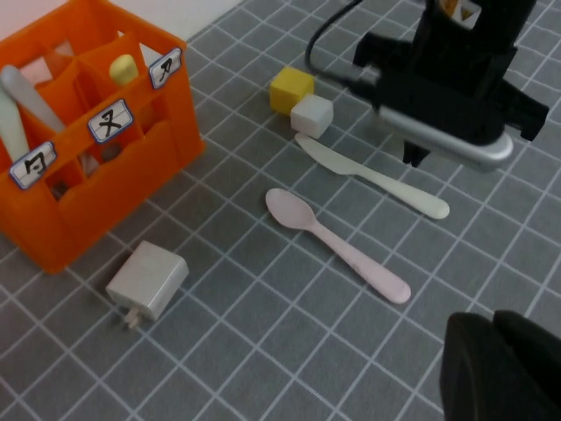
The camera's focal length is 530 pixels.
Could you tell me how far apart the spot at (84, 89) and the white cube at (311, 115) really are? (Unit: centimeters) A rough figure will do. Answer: 22 cm
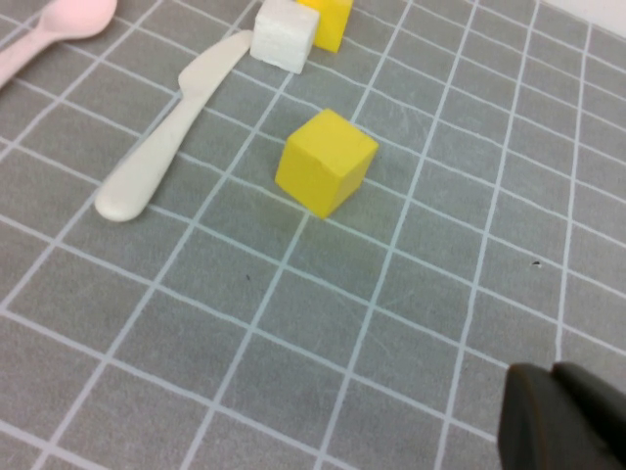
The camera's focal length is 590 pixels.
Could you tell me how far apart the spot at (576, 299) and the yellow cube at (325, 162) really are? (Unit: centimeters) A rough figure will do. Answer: 16 cm
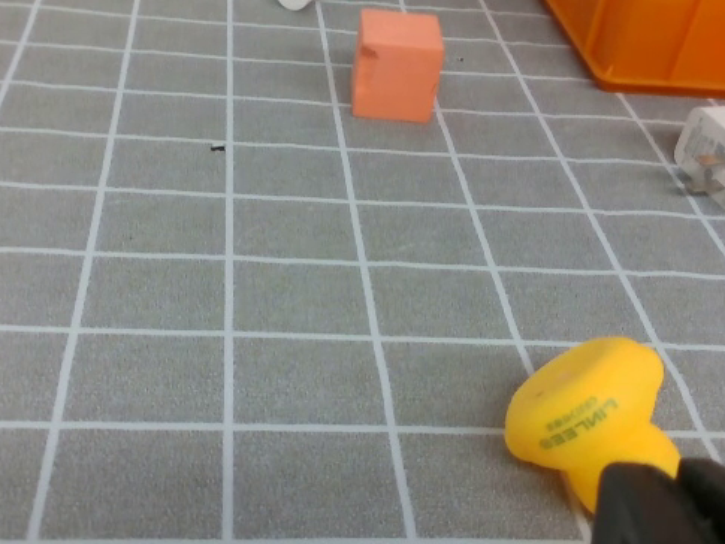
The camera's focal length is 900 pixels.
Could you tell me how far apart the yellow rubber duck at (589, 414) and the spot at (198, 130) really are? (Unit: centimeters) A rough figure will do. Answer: 23 cm
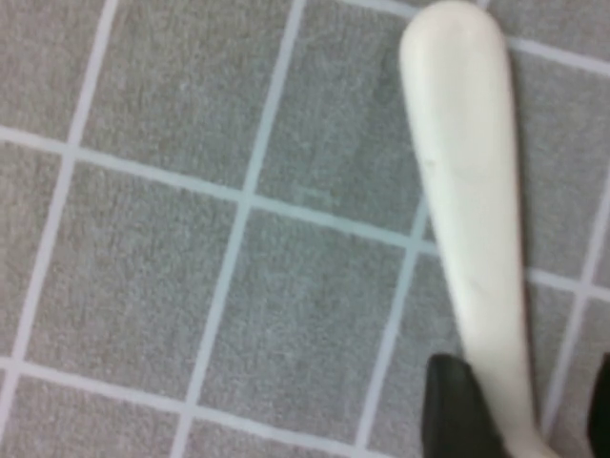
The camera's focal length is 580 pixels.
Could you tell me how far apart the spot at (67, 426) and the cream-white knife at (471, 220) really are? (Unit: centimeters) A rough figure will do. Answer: 10 cm
